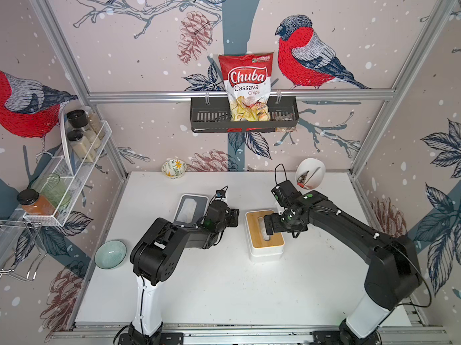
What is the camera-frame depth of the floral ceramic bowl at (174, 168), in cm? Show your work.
Edges: (161, 168), (187, 168)
Physical size ≈ 12.9 cm
Size in the image = 187 − 161 = 26 px
Focal length ≈ 240 px
Depth = focal length × physical size ÷ size in the image = 240 × 12.9 ÷ 26 = 119.1 cm
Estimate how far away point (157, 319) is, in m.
0.640
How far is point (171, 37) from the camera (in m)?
0.814
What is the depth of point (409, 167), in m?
0.897
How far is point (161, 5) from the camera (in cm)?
75.7
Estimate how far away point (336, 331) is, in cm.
76.1
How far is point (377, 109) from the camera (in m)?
1.032
